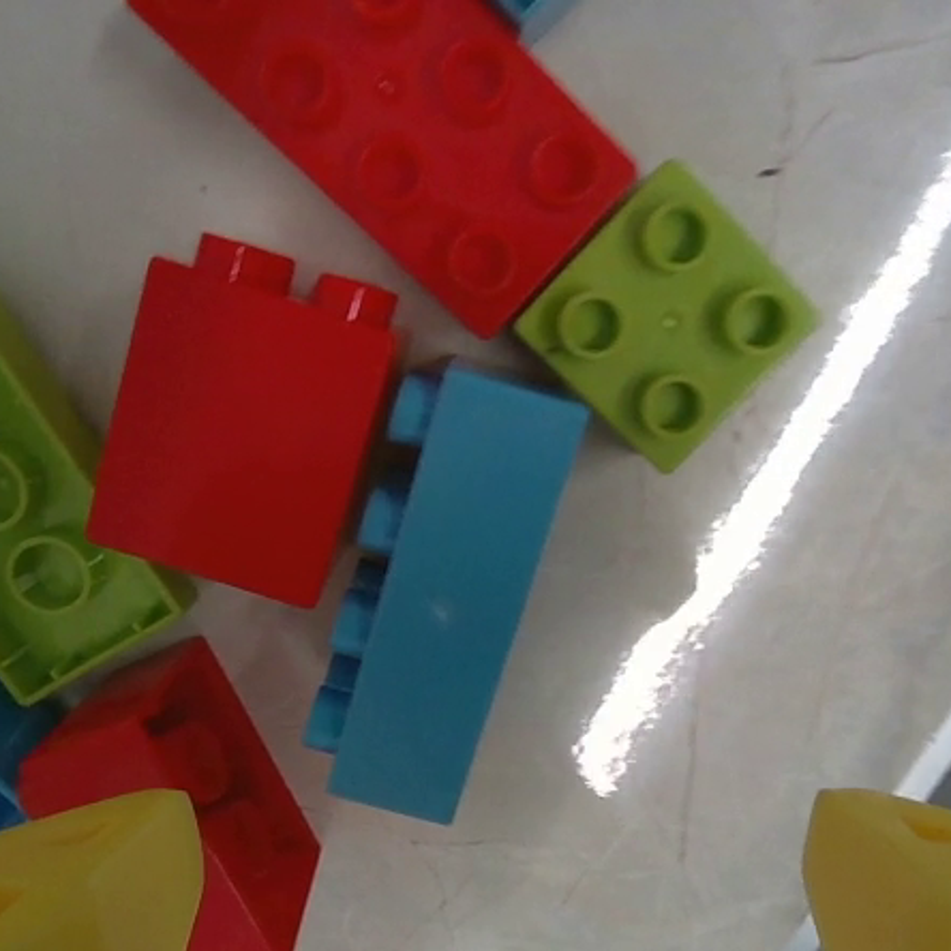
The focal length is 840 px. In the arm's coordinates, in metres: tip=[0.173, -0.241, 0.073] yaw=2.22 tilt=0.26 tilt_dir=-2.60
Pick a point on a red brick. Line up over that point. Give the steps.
Red brick: at (251, 429)
Where the gripper would land: (495, 731)
Gap right in the image ≈ -0.031 m
Gap up in the image ≈ 0.042 m
Image right, in the arm's axes = (cos(yaw), sin(yaw)) = (cos(2.22), sin(2.22)) = (-0.605, 0.797)
Image up, in the arm's axes = (-sin(yaw), cos(yaw)) = (-0.797, -0.605)
Move = gap right × image right + gap up × image up = -0.031 × (-0.605, 0.797) + 0.042 × (-0.797, -0.605) = (-0.015, -0.050) m
Target = tip + move = (0.173, -0.241) + (-0.015, -0.050) = (0.158, -0.291) m
Length of the move = √((-0.015)² + (-0.050)²) = 0.052 m
Already lined up (within 0.02 m)? 0.052 ≥ 0.02, so no
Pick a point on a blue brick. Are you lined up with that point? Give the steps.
Blue brick: at (444, 590)
Where the gripper would land: (495, 731)
Gap right in the image ≈ -0.006 m
Gap up in the image ≈ 0.021 m
Image right, in the arm's axes = (cos(yaw), sin(yaw)) = (cos(2.22), sin(2.22)) = (-0.605, 0.797)
Image up, in the arm's axes = (-sin(yaw), cos(yaw)) = (-0.797, -0.605)
Move = gap right × image right + gap up × image up = -0.006 × (-0.605, 0.797) + 0.021 × (-0.797, -0.605) = (-0.013, -0.017) m
Target = tip + move = (0.173, -0.241) + (-0.013, -0.017) = (0.160, -0.258) m
Length of the move = √((-0.013)² + (-0.017)²) = 0.021 m
Lined up (within 0.02 m)? 0.021 ≥ 0.02, so no
